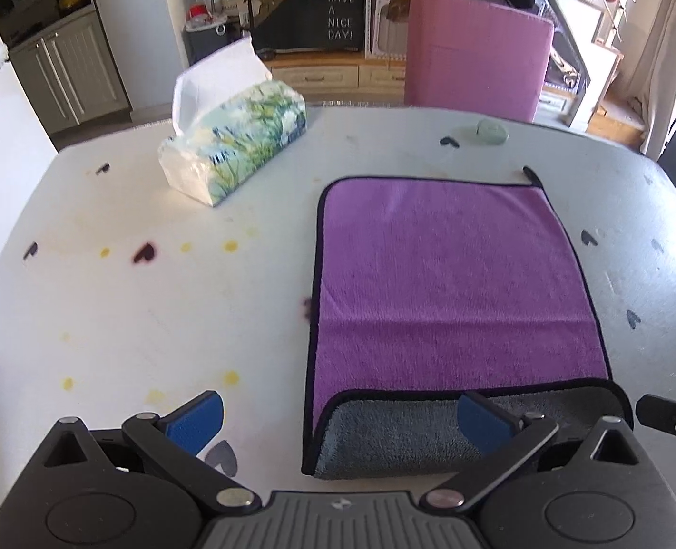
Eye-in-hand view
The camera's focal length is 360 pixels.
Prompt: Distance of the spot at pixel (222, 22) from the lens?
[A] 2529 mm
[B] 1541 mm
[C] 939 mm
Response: [B]

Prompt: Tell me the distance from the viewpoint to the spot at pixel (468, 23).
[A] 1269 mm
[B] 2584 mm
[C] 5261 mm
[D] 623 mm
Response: [A]

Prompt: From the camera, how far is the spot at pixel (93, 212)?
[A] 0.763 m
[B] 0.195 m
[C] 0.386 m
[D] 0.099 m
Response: [C]

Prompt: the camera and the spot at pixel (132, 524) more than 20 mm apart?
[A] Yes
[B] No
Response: [A]

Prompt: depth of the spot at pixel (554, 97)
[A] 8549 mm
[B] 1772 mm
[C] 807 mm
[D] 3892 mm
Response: [B]

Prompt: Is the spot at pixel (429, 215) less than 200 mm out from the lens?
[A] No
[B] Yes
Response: [A]

